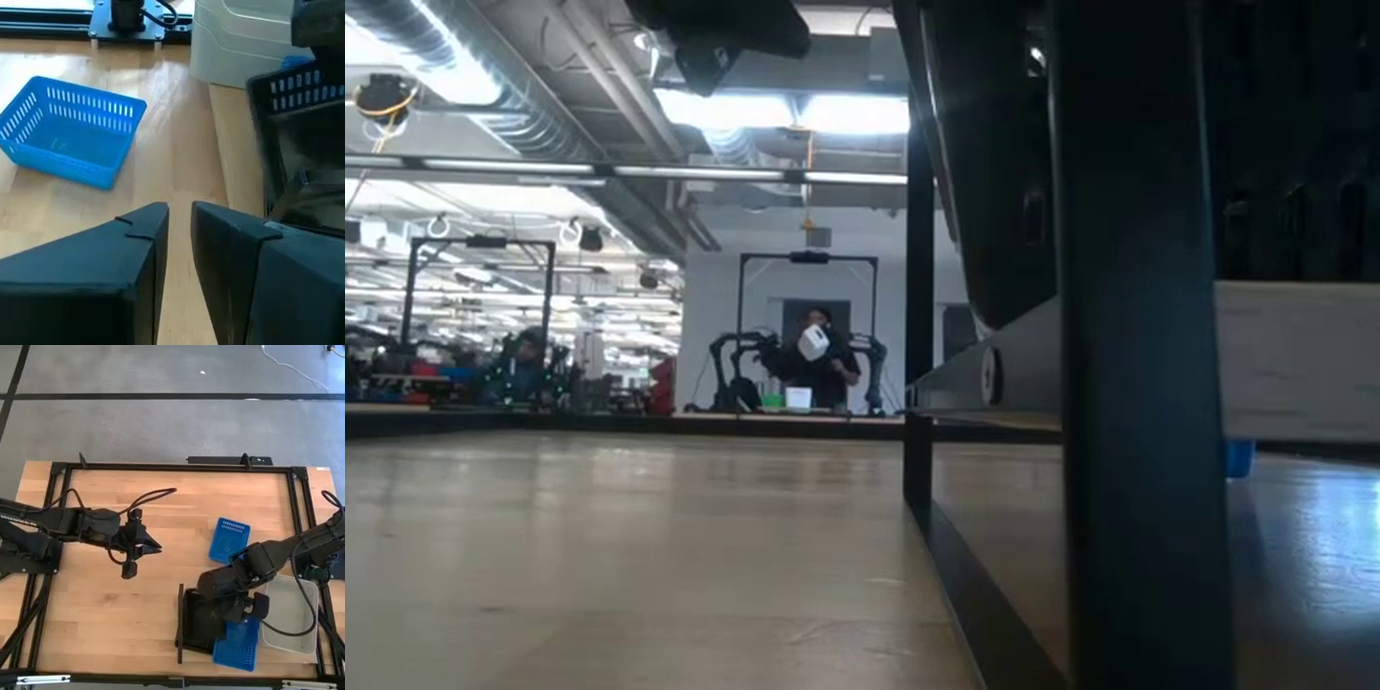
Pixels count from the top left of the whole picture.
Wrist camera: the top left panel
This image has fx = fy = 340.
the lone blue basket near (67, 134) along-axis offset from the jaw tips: 13.9 in
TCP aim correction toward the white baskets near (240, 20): right 3.8 in and up 2.9 in
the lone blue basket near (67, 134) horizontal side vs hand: left
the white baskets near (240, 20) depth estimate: 15.6 in
